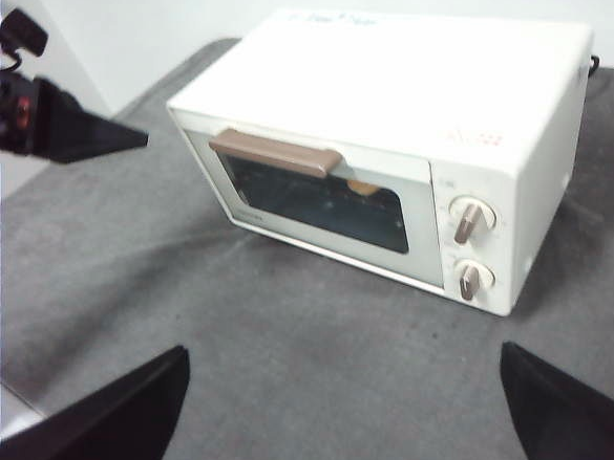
To get my fingers lined up with the bread at pixel x=364, y=187, which way and how far do I move sideways? No need to be exact. Don't use digits.
Right by two centimetres.
Give the two-axis move, ignoring depth, that centers the gripper on the oven at pixel x=420, y=90. No need to be exact. Don't use digits.
Right by seven centimetres and up by five centimetres.
Let me know the depth of the oven at pixel x=420, y=90. No need to be exact. Don't use digits.
Forty-one centimetres.
What's the approach-axis offset to the bread at pixel x=364, y=187 from the fingertips? No need to be exact. Don't use digits.
Thirty-one centimetres.
